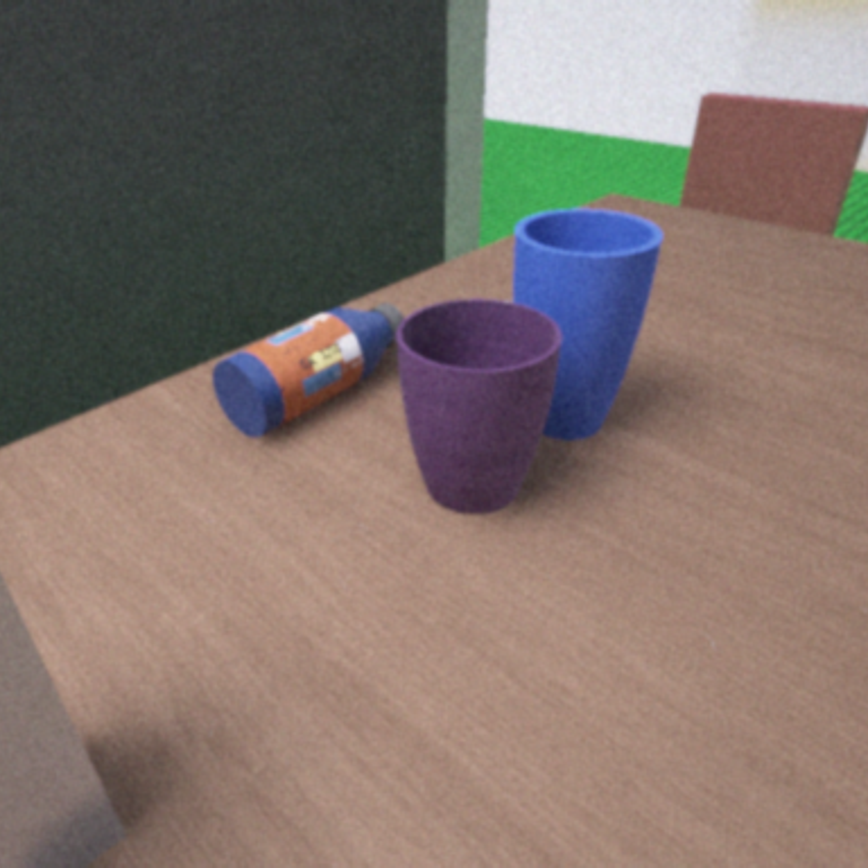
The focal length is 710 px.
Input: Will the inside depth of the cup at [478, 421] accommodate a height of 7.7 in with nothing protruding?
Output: No.
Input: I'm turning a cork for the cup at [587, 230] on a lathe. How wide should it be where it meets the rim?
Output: 2.7 in.
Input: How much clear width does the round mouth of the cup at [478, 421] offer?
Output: 2.9 in.
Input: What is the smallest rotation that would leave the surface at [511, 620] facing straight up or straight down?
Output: 0°.
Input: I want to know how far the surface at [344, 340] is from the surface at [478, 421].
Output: 6.1 in.
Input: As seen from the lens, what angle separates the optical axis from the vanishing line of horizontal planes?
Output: 34°.
